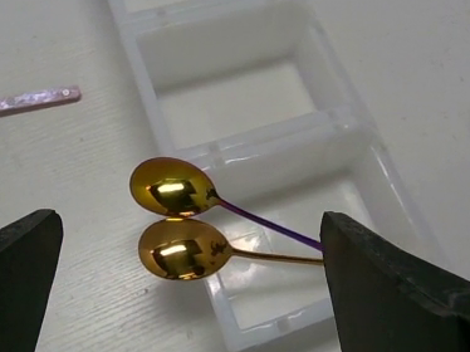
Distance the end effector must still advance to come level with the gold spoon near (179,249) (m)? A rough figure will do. about 0.07 metres
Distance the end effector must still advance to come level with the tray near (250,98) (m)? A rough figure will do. about 0.24 metres
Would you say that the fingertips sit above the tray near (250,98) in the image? no
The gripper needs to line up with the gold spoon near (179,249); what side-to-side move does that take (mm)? 11 millimetres to the left
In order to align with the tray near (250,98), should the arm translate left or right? right
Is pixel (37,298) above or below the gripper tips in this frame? below
